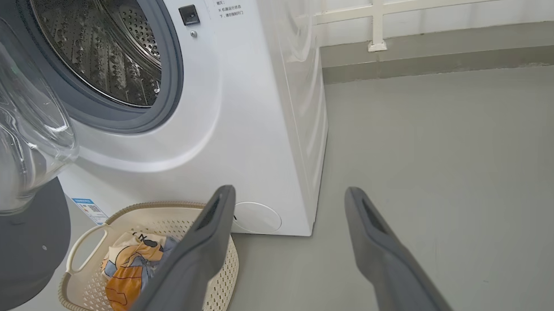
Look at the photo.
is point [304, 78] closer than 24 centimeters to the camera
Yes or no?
No.
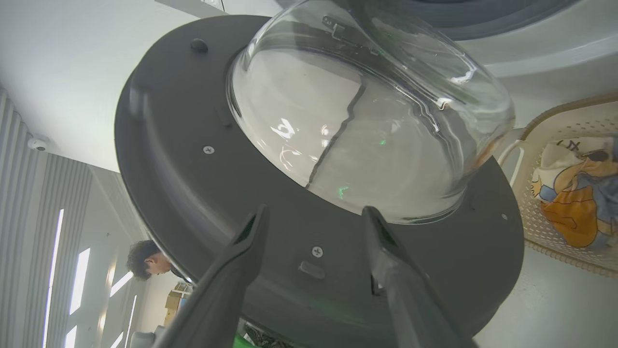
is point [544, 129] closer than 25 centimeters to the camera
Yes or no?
No.
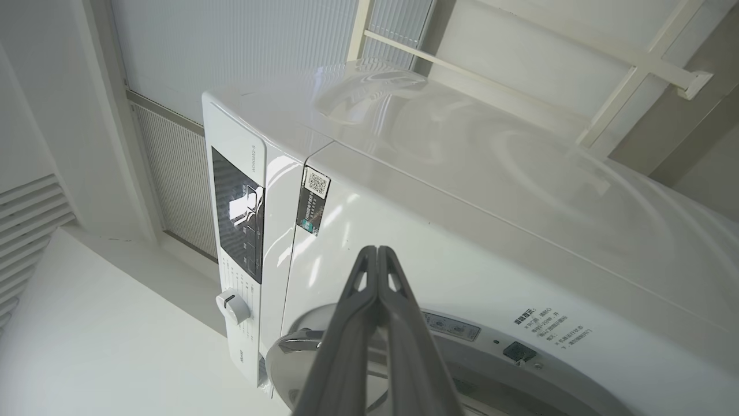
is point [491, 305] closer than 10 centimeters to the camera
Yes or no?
No.
